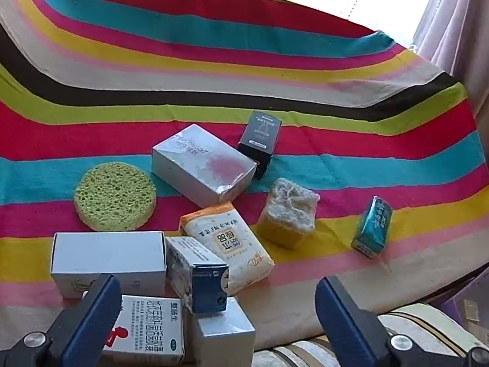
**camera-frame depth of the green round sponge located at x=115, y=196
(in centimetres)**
27.3 centimetres

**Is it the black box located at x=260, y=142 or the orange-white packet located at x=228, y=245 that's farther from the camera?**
the black box

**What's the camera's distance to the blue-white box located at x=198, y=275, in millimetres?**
176 millimetres

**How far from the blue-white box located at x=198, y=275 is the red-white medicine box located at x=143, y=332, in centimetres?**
5.2 centimetres

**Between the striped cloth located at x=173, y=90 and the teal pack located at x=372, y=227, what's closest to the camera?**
the teal pack

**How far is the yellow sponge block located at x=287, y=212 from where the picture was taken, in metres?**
0.280 metres

